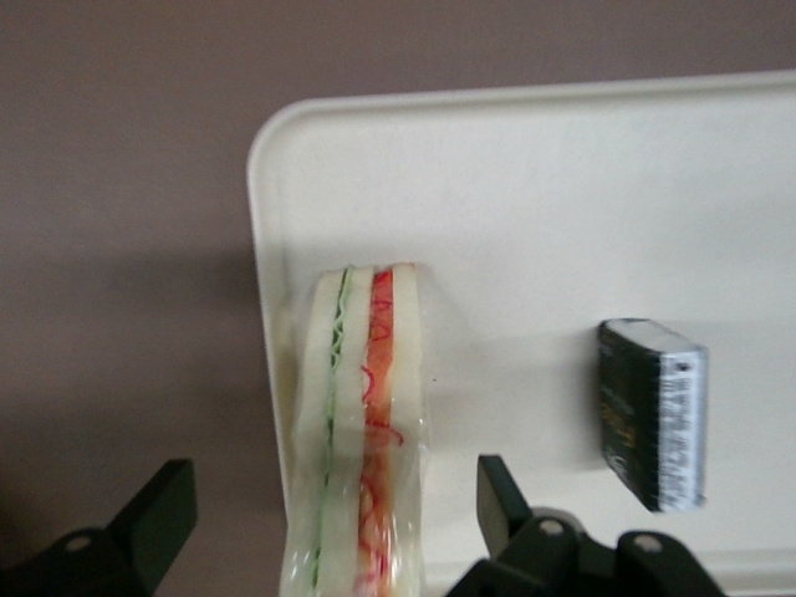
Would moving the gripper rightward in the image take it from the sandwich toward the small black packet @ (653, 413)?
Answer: yes
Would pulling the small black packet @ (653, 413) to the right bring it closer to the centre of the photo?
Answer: no
